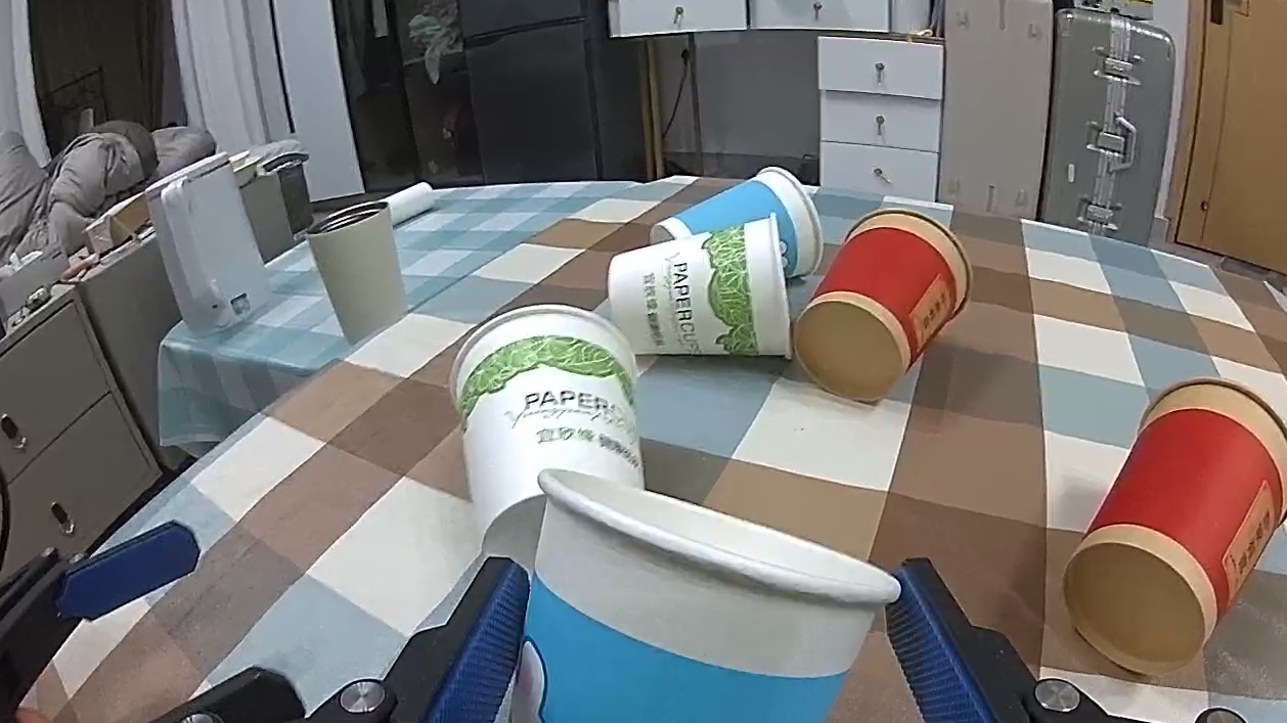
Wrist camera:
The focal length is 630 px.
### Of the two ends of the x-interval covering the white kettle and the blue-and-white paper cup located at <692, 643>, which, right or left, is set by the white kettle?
left

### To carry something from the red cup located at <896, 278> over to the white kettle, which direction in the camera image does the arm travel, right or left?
left

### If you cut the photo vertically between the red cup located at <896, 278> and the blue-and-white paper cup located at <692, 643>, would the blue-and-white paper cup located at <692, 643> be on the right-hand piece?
no

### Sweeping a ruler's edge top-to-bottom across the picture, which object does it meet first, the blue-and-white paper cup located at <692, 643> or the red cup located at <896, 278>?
the red cup

